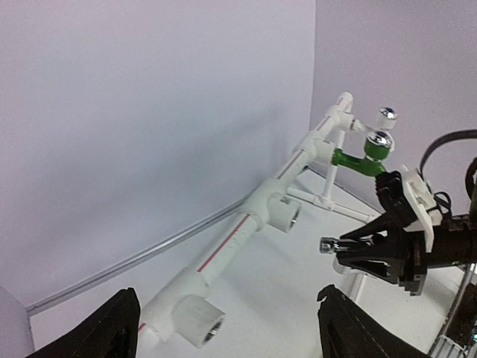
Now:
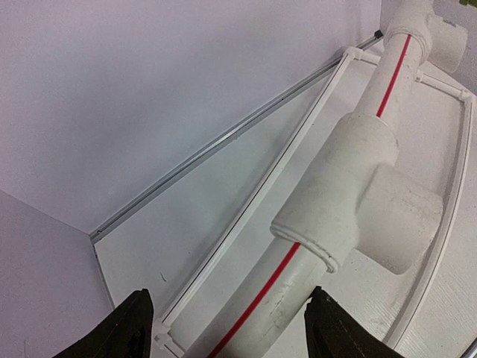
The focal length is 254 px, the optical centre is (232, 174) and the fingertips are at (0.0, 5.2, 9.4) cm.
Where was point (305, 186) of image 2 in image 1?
[153, 299]
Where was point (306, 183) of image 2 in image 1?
[153, 299]
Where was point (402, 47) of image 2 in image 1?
[237, 224]
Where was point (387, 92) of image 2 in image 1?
[210, 257]
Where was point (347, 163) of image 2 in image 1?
[172, 292]
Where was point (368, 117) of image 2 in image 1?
[192, 271]
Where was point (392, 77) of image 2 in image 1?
[218, 247]
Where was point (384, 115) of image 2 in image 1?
[203, 270]
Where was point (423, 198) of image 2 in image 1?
[205, 312]
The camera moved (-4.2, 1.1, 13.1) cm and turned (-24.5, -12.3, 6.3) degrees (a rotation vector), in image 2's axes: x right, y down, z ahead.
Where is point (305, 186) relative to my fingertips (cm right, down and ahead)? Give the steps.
Same point in image 1: (153, 299)
Lens distortion: too large to triangulate
Depth by eye ≈ 9.7 cm
Right of the camera = (x − centre x) × depth / focal length = (305 − 232) × 9.7 / 254 = 2.8 cm
Down from the camera = (y − centre y) × depth / focal length = (186 − 174) × 9.7 / 254 = 0.5 cm
From the fingertips = (right, down, depth) − fingertips = (2.8, 0.5, 9.7) − (0.0, 5.2, 9.4) = (2.8, -4.7, 0.3) cm
Between the fingers? no
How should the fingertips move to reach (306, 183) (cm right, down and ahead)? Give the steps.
Same point in image 1: (153, 299)
Lens distortion: too large to triangulate
Depth by eye ≈ 9.7 cm
Right of the camera = (x − centre x) × depth / focal length = (306 − 232) × 9.7 / 254 = 2.8 cm
Down from the camera = (y − centre y) × depth / focal length = (183 − 174) × 9.7 / 254 = 0.3 cm
From the fingertips = (right, down, depth) − fingertips = (2.8, 0.3, 9.7) − (0.0, 5.2, 9.4) = (2.8, -4.9, 0.3) cm
Between the fingers? no
